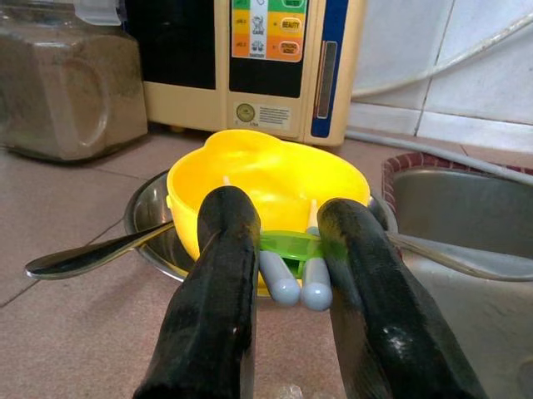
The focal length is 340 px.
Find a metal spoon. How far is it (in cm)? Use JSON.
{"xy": [79, 258], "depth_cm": 14.8}
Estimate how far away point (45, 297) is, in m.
0.175
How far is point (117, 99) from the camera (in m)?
0.307
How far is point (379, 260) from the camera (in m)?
0.069
